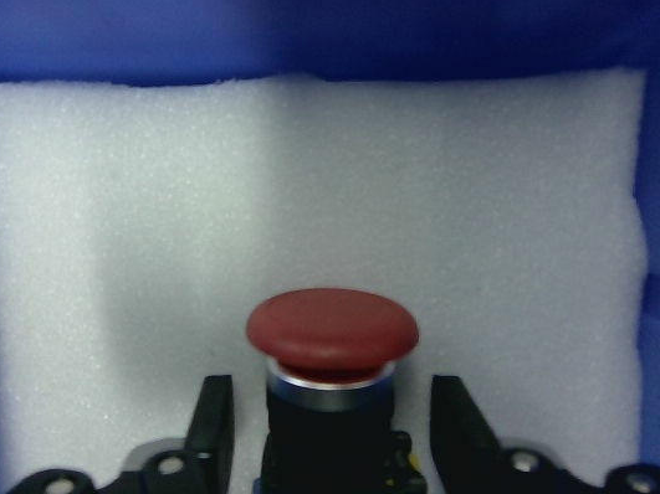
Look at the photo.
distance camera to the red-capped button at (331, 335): 13 cm.
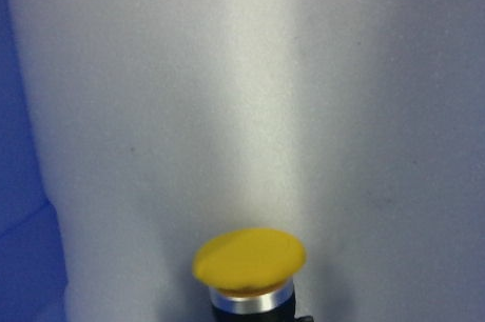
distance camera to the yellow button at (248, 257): 17 cm.
